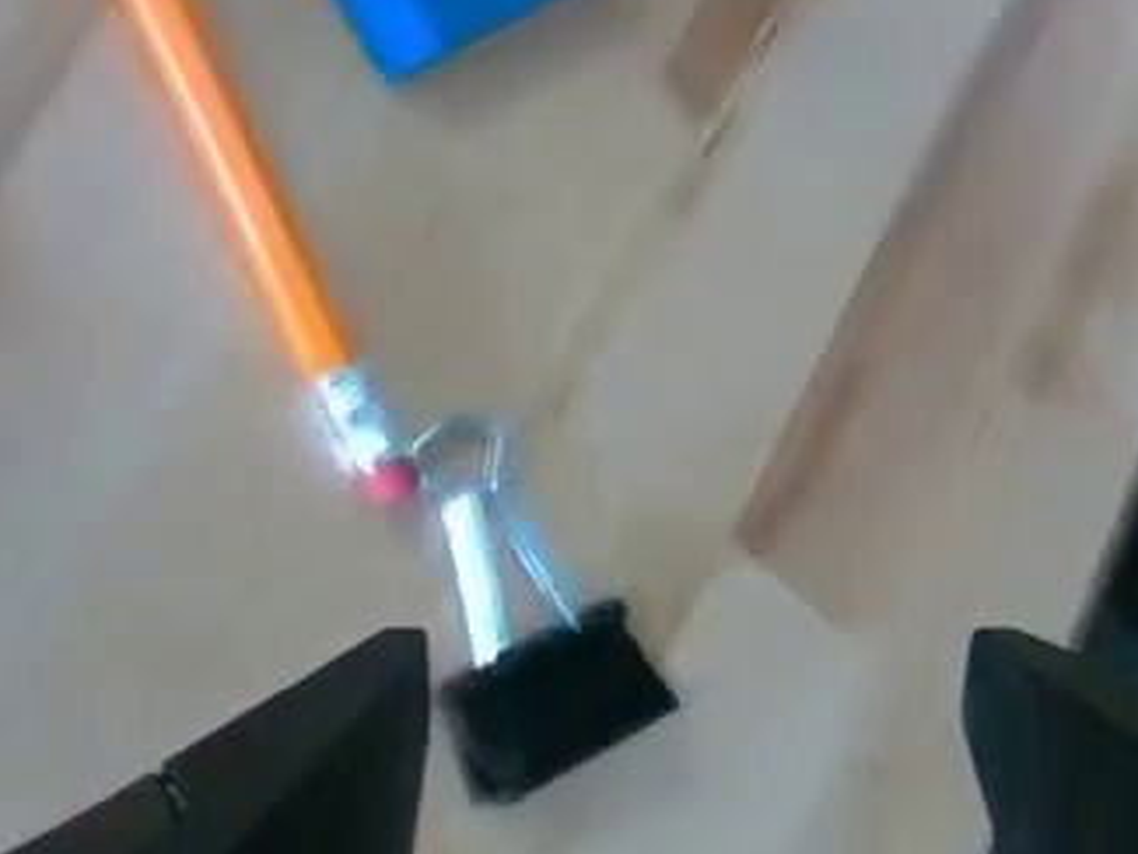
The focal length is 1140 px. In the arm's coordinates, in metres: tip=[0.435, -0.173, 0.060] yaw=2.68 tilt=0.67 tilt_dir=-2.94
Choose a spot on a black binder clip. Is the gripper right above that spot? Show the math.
Black binder clip: at (554, 701)
Going straight down, the gripper lands at: (416, 633)
Error right in the picture ≈ 0.019 m
Error up in the picture ≈ -0.011 m
Picture right, in the arm's axes = (cos(yaw), sin(yaw)) = (cos(2.68), sin(2.68)) = (-0.895, 0.445)
Picture up, in the arm's axes = (-sin(yaw), cos(yaw)) = (-0.445, -0.895)
Move = error right * picture right + error up * picture up = 0.019 * (-0.895, 0.445) + (-0.011) * (-0.445, -0.895) = (-0.012, 0.018) m
New position = tip + move = (0.435, -0.173) + (-0.012, 0.018) = (0.423, -0.155) m
Length of the move = sqrt((-0.012)^2 + 0.018^2) = 0.022 m
Lined up (within 0.02 m)? 0.022 >= 0.02, so no
